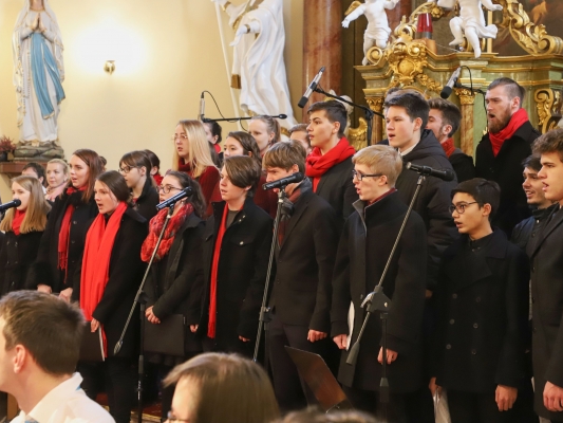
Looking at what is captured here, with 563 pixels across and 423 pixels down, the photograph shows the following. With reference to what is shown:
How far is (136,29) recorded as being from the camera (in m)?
11.7

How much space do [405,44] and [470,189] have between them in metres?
3.81

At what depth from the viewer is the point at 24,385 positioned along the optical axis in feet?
8.22

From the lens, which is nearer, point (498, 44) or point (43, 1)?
point (498, 44)

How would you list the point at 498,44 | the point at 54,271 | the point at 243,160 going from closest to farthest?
the point at 243,160 → the point at 54,271 → the point at 498,44

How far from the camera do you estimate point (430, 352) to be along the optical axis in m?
3.88

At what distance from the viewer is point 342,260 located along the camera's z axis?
13.2 feet

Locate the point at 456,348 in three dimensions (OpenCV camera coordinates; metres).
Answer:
(0.77, 0.60, 3.73)

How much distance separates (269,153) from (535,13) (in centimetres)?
539

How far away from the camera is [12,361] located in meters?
2.50

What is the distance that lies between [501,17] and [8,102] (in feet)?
22.6

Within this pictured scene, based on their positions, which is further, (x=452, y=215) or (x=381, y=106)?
(x=381, y=106)

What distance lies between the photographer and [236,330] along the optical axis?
466 centimetres

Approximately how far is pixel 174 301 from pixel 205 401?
3.17m

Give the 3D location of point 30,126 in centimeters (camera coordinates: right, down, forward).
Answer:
(-331, -112, 1113)

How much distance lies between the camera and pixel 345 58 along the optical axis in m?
10.1

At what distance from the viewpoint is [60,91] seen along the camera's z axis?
1132cm

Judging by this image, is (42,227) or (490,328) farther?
(42,227)

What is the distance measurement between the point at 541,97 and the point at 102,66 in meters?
6.76

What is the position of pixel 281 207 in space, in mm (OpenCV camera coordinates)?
(0, -18, 4133)

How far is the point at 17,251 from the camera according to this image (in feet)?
18.8

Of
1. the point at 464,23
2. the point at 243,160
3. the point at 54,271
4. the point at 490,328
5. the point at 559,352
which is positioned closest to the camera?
the point at 559,352

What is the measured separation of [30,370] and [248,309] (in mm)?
2071
